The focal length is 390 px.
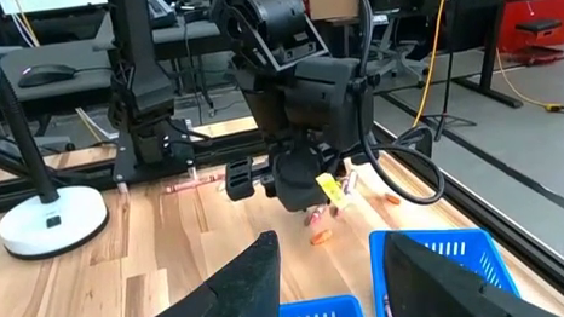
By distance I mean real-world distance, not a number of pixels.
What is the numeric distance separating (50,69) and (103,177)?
0.495 m

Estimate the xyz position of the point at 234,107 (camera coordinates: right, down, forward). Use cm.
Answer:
(-37.6, -40.7, 318.9)

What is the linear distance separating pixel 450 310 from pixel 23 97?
1.044 m

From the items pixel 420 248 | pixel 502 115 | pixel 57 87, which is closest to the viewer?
pixel 420 248

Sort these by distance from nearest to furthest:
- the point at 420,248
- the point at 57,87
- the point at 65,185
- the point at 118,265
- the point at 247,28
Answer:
the point at 420,248 < the point at 247,28 < the point at 118,265 < the point at 65,185 < the point at 57,87

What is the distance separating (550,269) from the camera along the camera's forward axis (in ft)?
1.205

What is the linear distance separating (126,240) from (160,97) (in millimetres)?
207

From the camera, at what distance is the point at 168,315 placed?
0.062 m

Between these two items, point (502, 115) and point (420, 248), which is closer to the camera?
point (420, 248)

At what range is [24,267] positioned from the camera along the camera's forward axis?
18.53 inches

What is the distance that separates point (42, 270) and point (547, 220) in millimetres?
1916

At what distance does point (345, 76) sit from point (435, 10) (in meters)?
2.183

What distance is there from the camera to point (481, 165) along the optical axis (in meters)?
2.138

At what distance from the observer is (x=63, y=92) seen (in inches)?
36.46

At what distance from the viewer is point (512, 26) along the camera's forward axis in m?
3.432

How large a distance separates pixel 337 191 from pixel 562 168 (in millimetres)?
2179

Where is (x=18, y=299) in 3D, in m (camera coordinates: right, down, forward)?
(-0.284, 0.153, 0.425)

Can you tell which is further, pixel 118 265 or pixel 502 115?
pixel 502 115

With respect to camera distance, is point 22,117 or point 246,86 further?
point 22,117

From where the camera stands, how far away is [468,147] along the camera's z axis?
232.9 cm

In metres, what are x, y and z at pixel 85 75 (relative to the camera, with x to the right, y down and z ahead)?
(-0.474, -0.199, 0.980)

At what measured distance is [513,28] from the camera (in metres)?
3.436

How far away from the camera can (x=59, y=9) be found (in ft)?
9.120
